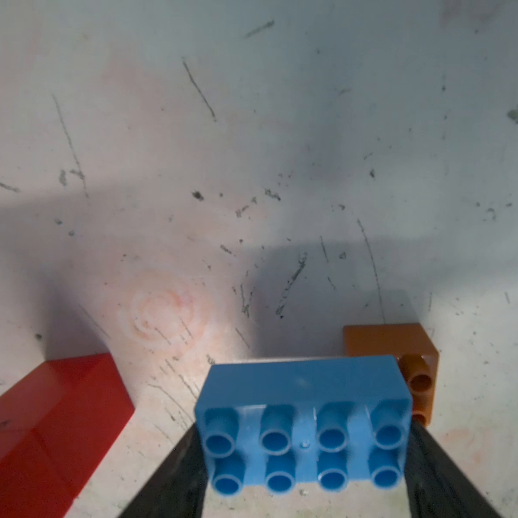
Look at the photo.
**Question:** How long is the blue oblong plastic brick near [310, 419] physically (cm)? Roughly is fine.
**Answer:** 6 centimetres.

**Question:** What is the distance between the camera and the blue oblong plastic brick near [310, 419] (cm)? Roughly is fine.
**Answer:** 8 centimetres.

